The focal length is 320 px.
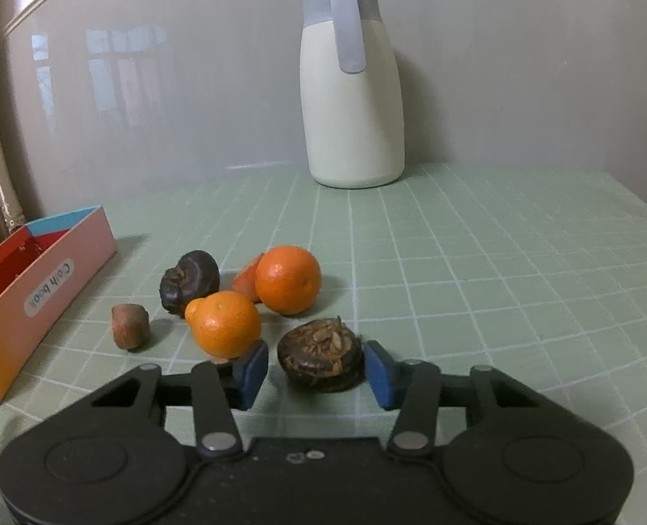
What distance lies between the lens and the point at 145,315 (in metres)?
0.192

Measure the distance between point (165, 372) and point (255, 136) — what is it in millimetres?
427

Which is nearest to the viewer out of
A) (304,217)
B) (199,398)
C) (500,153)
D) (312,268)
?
(199,398)

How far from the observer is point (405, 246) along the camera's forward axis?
0.884 feet

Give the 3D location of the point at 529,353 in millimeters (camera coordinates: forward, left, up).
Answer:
(155, -118, -51)

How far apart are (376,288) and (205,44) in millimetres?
481

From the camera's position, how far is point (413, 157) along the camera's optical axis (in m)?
0.494

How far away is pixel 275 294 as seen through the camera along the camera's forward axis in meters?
0.190

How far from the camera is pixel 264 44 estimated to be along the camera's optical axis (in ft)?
1.376

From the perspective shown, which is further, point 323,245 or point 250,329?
point 323,245

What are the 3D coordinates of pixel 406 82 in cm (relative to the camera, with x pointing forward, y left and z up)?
(43.3, -12.8, 27.7)

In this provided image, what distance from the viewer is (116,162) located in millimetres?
532

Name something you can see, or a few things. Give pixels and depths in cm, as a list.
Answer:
- small orange mandarin (224,324): 16.4 cm

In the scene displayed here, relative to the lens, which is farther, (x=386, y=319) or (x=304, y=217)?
(x=304, y=217)

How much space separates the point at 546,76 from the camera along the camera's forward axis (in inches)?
15.19

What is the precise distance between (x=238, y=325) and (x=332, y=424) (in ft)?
0.232

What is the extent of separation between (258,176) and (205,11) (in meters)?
0.309

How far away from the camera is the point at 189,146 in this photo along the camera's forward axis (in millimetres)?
513
